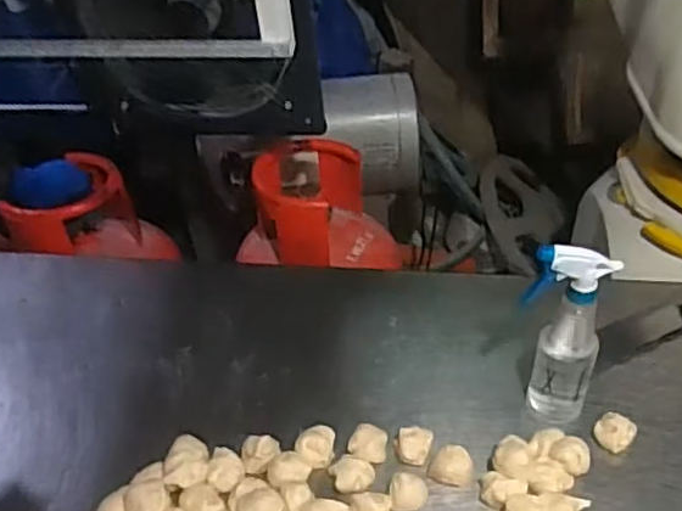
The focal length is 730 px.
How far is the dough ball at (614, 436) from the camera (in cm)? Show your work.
Edge pixels: (596, 421), (631, 445)
Actual size ≈ 5.0 cm
Size in the image = sqrt((631 - 596)^2 + (445 - 421)^2) = 42 px
Depth = focal length * actual size / size in the image = 730 * 5.0 / 42 = 86.9 cm
